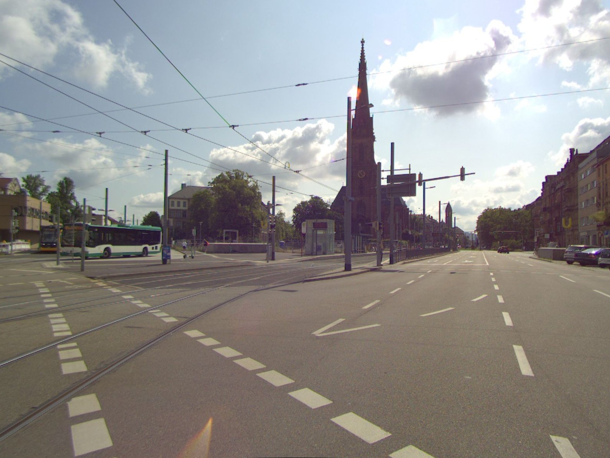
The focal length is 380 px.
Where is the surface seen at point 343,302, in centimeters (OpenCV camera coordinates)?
(99, 182, 975)

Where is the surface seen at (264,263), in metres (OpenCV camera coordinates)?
(-2.80, 2.28, 25.53)

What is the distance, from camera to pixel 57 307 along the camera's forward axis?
8.83 meters

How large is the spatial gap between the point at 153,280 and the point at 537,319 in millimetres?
12760

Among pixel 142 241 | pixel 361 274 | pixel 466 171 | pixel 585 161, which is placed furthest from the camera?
pixel 585 161

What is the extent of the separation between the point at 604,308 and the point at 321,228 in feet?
124

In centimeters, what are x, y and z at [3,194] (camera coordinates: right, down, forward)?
(-4245, -472, 5206)

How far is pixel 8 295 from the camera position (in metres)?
10.3

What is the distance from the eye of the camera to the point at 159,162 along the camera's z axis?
2626cm

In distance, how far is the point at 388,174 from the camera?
87.2 feet

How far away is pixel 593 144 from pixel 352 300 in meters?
77.4

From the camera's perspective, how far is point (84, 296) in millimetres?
10607

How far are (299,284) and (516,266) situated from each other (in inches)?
580

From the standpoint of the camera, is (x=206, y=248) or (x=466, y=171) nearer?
(x=466, y=171)

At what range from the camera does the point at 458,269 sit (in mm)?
19659

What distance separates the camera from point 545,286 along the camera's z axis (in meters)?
13.1

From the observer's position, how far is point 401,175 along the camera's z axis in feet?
86.0

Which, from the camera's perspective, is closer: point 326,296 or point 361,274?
point 326,296

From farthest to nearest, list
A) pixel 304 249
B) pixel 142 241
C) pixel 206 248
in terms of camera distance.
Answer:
pixel 206 248, pixel 304 249, pixel 142 241

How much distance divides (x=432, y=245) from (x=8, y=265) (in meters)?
49.8

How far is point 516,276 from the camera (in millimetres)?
16572

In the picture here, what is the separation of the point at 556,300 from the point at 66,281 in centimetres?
1605

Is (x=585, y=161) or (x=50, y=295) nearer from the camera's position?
(x=50, y=295)
